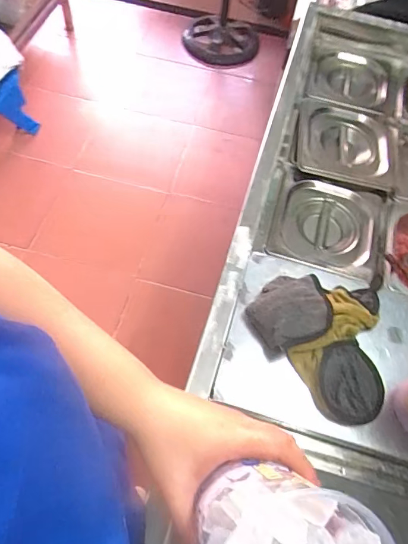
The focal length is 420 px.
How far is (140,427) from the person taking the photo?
12.25 inches

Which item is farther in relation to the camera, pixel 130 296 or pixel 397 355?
pixel 130 296

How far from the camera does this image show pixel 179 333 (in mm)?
1492

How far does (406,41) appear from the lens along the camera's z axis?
0.861 m

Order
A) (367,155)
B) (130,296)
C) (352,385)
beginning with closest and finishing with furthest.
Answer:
(352,385)
(367,155)
(130,296)

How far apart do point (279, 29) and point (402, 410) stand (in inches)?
90.84

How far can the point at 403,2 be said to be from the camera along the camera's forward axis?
876 millimetres

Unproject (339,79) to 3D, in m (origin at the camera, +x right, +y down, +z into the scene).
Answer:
(0.267, -0.378, 0.831)

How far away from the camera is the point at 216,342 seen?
48.0 cm

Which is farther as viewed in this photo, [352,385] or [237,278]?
[237,278]

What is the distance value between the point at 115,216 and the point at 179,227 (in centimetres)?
29.0

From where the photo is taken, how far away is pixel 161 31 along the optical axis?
6.982 feet

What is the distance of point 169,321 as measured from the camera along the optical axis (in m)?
1.488

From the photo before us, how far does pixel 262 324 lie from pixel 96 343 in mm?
200

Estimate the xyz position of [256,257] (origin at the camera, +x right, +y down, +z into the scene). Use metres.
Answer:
(0.067, -0.019, 0.542)

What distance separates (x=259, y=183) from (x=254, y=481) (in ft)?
1.403

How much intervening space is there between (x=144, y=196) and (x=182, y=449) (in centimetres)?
150.3

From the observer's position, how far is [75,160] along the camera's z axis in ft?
5.684

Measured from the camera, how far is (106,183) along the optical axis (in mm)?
1745

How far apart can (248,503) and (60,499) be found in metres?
0.124

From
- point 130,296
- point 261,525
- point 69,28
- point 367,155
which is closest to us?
point 261,525

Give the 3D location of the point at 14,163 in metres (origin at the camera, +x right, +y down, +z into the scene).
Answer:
(-0.783, -0.446, 1.750)

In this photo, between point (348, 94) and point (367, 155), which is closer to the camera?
point (367, 155)
